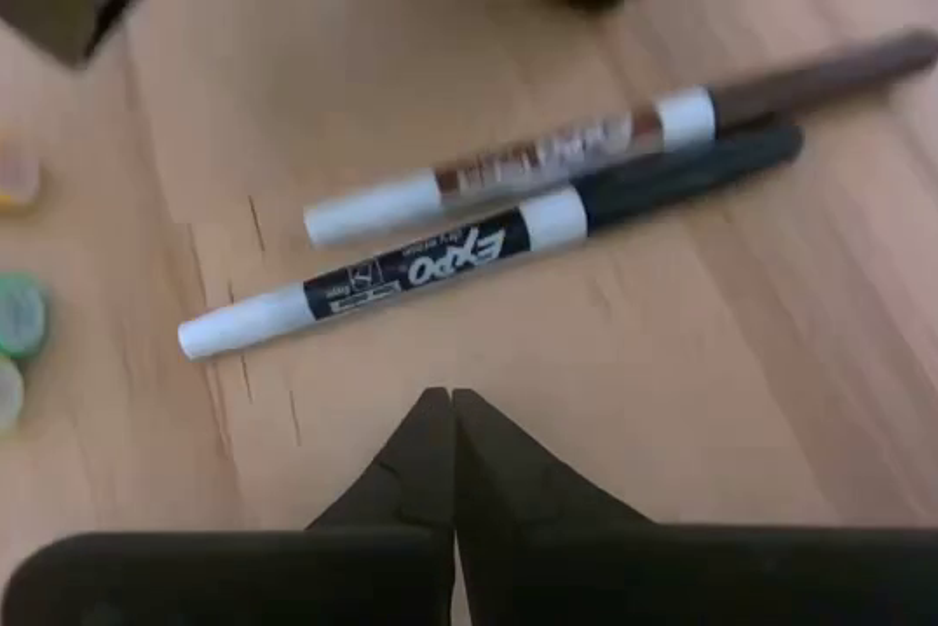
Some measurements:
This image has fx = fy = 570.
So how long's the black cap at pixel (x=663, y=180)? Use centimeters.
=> 4.9
